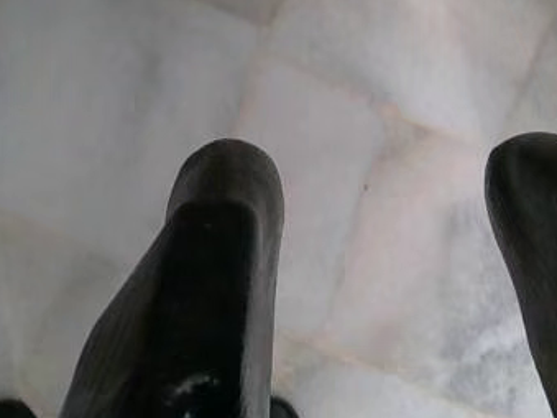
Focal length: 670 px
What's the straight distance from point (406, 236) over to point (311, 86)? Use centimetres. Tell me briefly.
Straight-line distance, point (406, 236) to point (311, 86): 18.6 cm.
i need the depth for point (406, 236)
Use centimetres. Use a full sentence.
The estimated depth of point (406, 236) from the camera is 67.6 cm.
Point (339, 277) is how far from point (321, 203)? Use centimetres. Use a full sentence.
Taking depth into account, point (321, 203) and point (339, 277) are 7.7 cm apart.
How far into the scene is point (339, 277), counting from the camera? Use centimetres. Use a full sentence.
Point (339, 277) sits 67.1 cm from the camera.
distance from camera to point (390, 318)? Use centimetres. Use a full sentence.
Relative to the camera, point (390, 318) sits at a depth of 66.5 cm.
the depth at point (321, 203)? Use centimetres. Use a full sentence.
The camera is separated from point (321, 203) by 68.1 cm.
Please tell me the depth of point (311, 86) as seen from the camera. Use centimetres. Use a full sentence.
The estimated depth of point (311, 86) from the camera is 69.9 cm.
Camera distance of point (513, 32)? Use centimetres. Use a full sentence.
From where the picture was taken, point (513, 32) is about 71.7 cm away.
